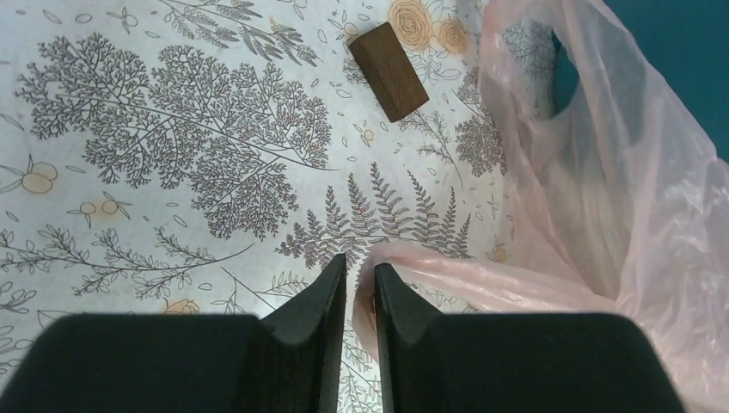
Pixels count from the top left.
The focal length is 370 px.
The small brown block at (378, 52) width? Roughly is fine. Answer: About 3 centimeters.
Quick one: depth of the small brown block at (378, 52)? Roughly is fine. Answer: About 24 centimeters.
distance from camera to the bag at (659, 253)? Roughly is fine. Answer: About 24 centimeters.
